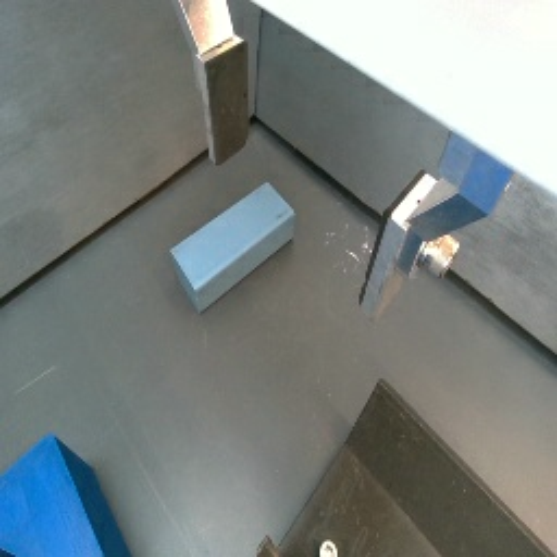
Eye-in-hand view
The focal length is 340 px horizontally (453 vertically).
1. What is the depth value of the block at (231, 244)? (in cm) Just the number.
27.6
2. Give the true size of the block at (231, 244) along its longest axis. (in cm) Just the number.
10.2
